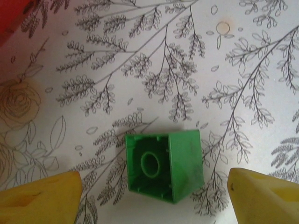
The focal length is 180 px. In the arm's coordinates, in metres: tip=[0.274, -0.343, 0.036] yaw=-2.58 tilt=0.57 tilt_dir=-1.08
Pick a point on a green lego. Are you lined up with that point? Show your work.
Green lego: pixel (163, 165)
Going straight down, the gripper lands at: (154, 178)
Error right in the image ≈ 0.005 m
Error up in the image ≈ 0.008 m
Image right, in the arm's axes = (cos(yaw), sin(yaw)) = (cos(-2.58), sin(-2.58)) = (-0.846, -0.533)
Image up, in the arm's axes = (-sin(yaw), cos(yaw)) = (0.533, -0.846)
Move = error right × image right + error up × image up = 0.005 × (-0.846, -0.533) + 0.008 × (0.533, -0.846) = (0.000, -0.009) m
Goal = tip + move = (0.274, -0.343) + (0.000, -0.009) = (0.274, -0.352) m
Distance to move = √(0.000² + (-0.009)²) = 0.009 m
Lined up (within 0.02 m)? 0.009 < 0.02, so yes
